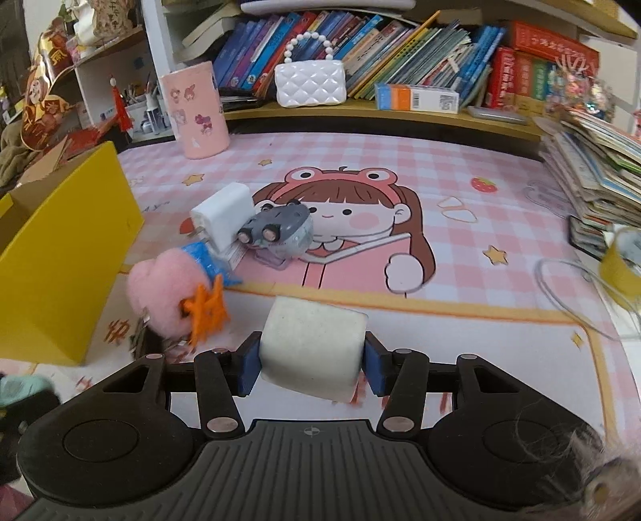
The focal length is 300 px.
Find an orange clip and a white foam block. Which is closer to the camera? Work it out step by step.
Orange clip: at (206, 311), depth ≈ 18.9 cm
White foam block: at (315, 353), depth ≈ 11.5 cm
Depths: 11.5 < 18.9
Answer: white foam block
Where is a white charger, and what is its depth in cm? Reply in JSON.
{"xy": [224, 219], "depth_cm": 24.4}
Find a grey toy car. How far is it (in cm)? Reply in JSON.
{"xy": [281, 227], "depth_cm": 22.1}
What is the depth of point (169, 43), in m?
0.431
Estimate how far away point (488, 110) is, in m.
0.419
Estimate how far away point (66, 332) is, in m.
0.183
